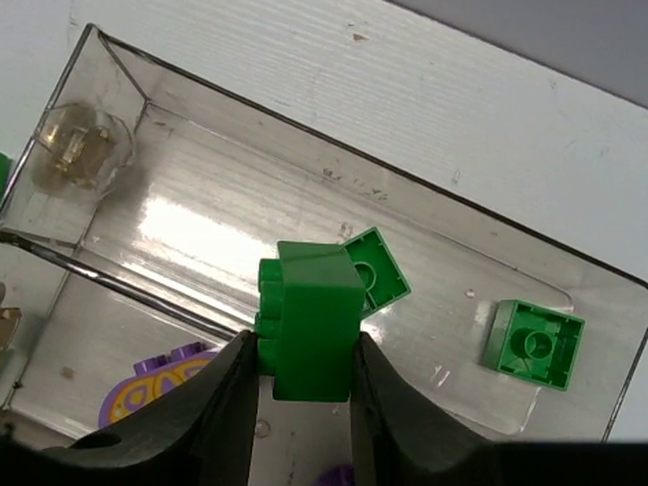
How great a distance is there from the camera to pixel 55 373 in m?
0.238

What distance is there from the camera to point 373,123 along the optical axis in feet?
0.846

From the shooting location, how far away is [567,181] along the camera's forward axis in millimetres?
259

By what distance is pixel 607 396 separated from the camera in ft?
0.636

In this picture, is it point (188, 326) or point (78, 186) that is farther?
point (188, 326)

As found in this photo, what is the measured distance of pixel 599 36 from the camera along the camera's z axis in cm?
26.7

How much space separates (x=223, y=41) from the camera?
0.259 metres

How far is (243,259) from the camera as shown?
0.811 feet

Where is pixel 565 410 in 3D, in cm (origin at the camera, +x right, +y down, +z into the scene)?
(10.2, 7.1, 22.0)

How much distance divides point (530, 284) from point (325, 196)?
10.5cm

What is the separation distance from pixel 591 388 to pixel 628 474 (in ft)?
0.658

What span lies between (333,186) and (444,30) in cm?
9.4

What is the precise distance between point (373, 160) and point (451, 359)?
10.6cm

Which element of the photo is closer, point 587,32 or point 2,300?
point 2,300

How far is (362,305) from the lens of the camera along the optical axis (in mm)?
129

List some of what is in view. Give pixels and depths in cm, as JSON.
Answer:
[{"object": "green brick", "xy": [311, 315], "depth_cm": 12.7}]

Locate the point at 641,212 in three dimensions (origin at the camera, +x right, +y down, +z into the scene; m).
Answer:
(0.154, -0.015, 0.259)

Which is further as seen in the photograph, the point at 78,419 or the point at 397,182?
the point at 78,419
